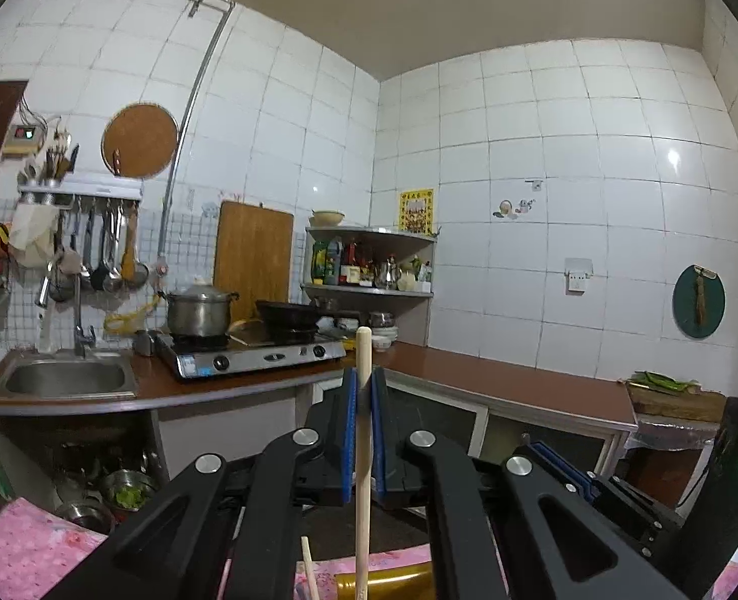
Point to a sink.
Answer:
[65,379]

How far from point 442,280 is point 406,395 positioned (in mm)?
785

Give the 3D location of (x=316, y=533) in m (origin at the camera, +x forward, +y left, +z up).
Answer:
(1.028, 0.214, -0.980)

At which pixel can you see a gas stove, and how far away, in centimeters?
(252, 353), 98.7 centimeters

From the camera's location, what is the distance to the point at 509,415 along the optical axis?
3.072 feet

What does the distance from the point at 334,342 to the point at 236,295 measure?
44.8cm

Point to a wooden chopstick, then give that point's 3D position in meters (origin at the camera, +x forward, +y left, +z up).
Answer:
(363, 464), at (0.109, 0.002, -0.063)

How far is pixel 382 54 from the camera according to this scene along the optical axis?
1704 millimetres

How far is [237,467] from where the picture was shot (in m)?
0.067

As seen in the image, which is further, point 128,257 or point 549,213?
point 549,213

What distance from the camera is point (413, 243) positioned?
1794mm

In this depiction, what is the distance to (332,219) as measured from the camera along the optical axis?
167.4cm

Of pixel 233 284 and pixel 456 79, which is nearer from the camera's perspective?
pixel 233 284

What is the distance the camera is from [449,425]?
3.604 feet

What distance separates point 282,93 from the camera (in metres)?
1.460

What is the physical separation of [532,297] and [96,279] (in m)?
1.924

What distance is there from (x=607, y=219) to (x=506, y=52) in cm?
126.8

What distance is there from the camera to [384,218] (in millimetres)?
2035

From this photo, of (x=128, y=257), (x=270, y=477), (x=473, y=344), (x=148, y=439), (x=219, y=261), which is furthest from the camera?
(x=473, y=344)

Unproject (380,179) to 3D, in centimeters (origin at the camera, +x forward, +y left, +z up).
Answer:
(206.4, -8.5, 83.8)
